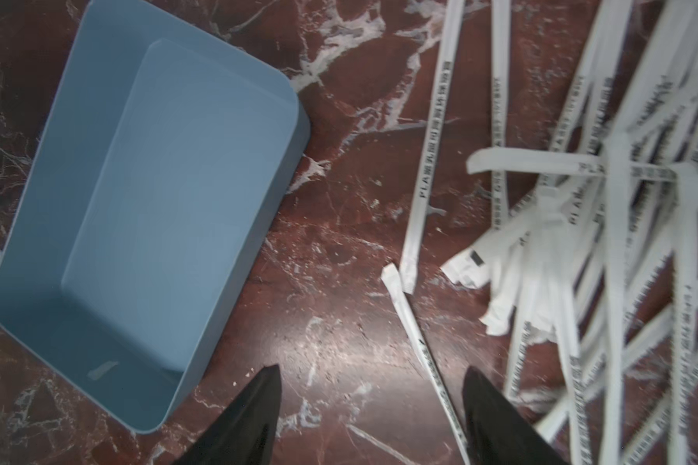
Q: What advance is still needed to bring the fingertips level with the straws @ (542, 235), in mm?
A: 90 mm.
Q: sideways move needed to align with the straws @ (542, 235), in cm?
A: 11.3 cm right.
